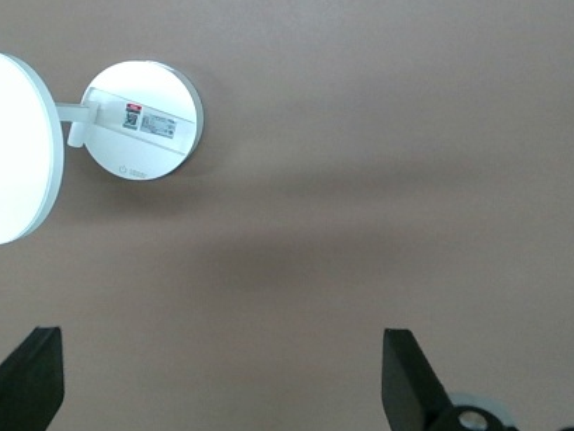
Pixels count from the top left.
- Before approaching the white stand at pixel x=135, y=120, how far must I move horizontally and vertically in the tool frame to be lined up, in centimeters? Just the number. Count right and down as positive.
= -11.1, -4.5
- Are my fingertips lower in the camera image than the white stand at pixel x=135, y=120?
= yes
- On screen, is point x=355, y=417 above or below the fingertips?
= below
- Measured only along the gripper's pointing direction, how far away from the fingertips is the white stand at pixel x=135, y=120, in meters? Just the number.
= 0.374
